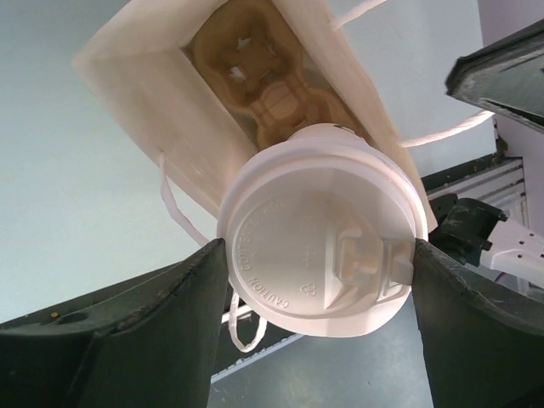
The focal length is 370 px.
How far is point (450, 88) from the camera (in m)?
0.16
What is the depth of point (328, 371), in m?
0.55
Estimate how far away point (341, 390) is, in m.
0.56
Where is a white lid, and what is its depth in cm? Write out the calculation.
Position in the image: (322, 232)
Edge pixels: (238, 174), (406, 296)
Apparent span = sqrt((406 - 238)^2 + (296 - 174)^2) = 208 px
Physical span: about 8.3 cm
Distance from the camera = focal length * physical span / apparent span = 370 * 8.3 / 208 = 14.8 cm
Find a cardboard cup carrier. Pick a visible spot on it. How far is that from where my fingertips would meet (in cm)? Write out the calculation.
Where the fingertips would meet: at (320, 249), depth: about 14.9 cm
Cardboard cup carrier: at (270, 95), depth: about 42.3 cm
Ahead = object depth - fingertip depth = 42.3 - 14.9 = 27.4 cm
Right of the fingertips: about -6.0 cm
Down from the fingertips: about -14.5 cm
Total distance = sqrt(ahead^2 + right^2 + down^2) = sqrt(27.4^2 + (-6.0)^2 + (-14.5)^2) = 31.6 cm
